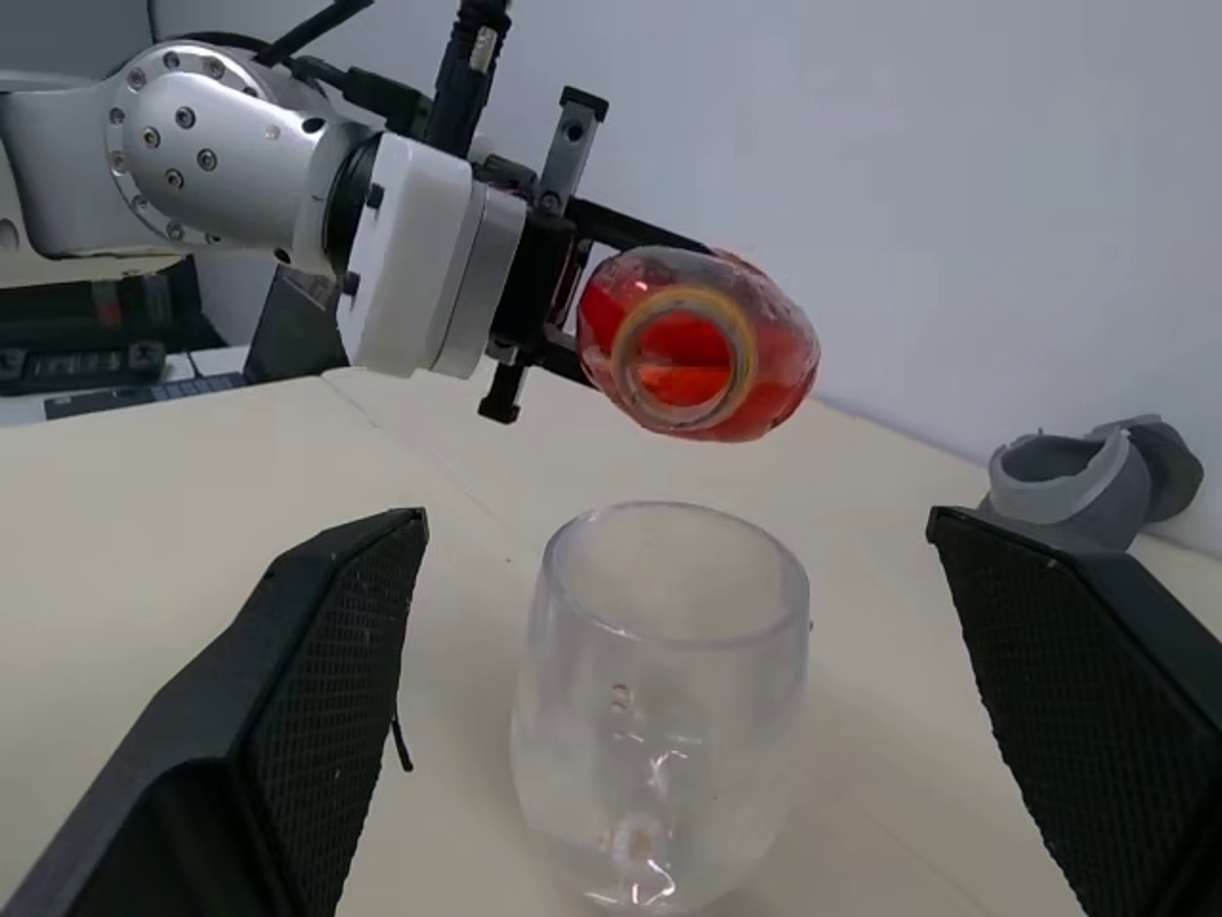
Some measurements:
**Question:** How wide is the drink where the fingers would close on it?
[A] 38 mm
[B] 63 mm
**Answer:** B

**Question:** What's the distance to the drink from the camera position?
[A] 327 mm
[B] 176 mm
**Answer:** B

